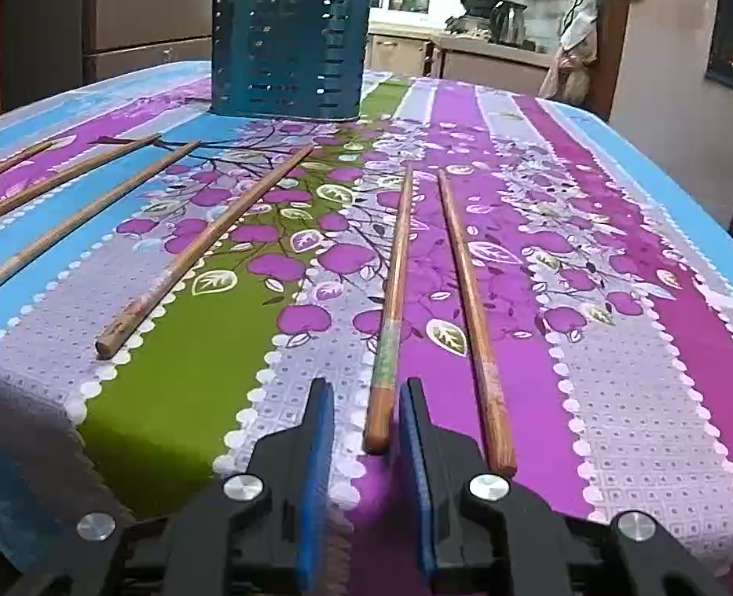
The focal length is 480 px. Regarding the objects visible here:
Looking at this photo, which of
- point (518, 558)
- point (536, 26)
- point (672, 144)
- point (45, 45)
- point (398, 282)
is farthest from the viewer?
point (536, 26)

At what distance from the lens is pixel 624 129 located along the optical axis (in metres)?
1.406

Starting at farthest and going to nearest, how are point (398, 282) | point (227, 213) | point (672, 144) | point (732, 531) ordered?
point (672, 144)
point (227, 213)
point (398, 282)
point (732, 531)

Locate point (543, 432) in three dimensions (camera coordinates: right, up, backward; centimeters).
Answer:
(5.2, -4.0, -13.3)

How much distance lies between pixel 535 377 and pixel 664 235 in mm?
200

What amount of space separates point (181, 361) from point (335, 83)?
33.0cm

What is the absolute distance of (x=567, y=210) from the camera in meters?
0.288

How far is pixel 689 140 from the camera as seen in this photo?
139.8 centimetres

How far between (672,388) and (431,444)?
11.5 cm

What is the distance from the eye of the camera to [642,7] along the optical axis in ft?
3.852

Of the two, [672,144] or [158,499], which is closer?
[158,499]

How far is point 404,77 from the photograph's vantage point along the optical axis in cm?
73.2

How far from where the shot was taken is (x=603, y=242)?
252 millimetres

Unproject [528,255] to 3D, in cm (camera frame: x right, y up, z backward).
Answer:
(8.0, 2.0, -22.8)

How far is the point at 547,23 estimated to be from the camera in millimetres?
2035

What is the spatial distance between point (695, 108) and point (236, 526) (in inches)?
73.94

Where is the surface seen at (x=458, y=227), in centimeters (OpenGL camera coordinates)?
(4.6, 3.5, -23.6)

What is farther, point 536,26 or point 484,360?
point 536,26

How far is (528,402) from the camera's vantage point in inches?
5.67

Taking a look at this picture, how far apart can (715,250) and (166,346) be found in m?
0.334

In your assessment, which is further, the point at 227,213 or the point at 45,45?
the point at 45,45

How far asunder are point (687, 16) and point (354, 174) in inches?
64.93

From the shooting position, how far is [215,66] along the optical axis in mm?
405
